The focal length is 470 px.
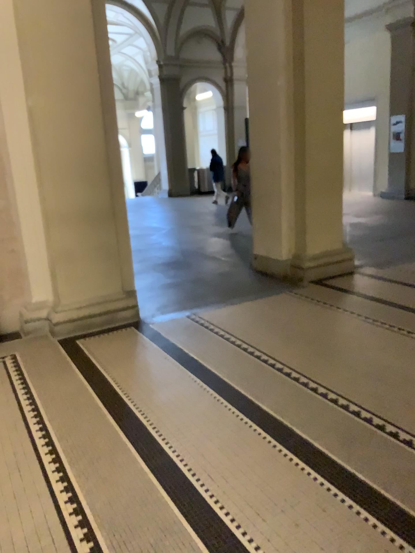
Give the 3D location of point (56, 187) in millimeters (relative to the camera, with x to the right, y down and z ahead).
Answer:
(-1194, -683, 3650)

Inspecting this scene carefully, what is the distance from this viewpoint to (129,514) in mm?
1848

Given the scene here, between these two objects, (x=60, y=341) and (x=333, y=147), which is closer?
(x=60, y=341)

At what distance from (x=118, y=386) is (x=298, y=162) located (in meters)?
3.18

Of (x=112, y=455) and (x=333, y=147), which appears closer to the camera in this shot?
(x=112, y=455)

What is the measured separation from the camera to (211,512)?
183 cm

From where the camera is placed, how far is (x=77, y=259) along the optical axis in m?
3.87

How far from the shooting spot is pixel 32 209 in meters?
3.81

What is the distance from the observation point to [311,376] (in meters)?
2.88

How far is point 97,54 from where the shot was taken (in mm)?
3705

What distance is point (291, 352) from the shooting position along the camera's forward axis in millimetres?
3248

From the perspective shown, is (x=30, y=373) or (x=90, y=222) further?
(x=90, y=222)

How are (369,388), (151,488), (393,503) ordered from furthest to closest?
1. (369,388)
2. (151,488)
3. (393,503)

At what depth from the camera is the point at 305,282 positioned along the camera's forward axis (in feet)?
16.0

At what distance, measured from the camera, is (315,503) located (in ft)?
6.05

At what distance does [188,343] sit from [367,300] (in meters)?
1.77

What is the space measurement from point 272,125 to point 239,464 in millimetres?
3825

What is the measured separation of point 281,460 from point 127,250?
101 inches

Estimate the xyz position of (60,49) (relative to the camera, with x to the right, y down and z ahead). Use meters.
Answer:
(-1.11, -1.69, 3.49)

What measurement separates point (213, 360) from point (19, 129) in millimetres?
2368

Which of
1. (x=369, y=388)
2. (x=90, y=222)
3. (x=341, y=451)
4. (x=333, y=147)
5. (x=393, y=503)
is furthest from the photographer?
(x=333, y=147)

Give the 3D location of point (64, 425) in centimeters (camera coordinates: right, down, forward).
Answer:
(-77, 81, 249)

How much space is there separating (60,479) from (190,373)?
3.68 feet
